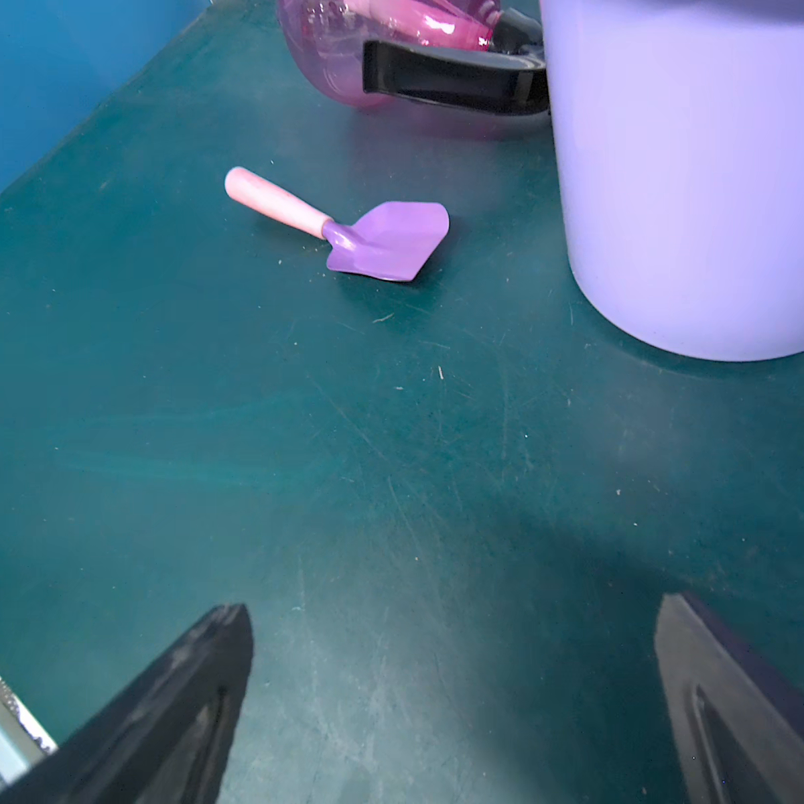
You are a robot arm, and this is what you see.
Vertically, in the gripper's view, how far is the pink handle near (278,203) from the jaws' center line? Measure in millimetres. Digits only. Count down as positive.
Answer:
-50
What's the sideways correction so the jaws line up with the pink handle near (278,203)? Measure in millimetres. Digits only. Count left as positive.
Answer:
125
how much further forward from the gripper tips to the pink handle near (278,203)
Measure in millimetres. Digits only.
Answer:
302
